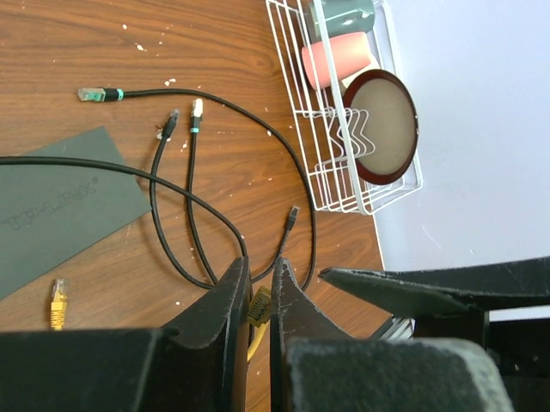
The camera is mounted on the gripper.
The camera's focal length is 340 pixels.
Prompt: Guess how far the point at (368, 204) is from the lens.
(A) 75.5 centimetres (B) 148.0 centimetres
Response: A

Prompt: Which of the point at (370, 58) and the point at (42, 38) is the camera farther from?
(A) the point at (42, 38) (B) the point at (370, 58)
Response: B

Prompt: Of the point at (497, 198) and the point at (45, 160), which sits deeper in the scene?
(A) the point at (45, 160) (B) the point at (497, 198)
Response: B

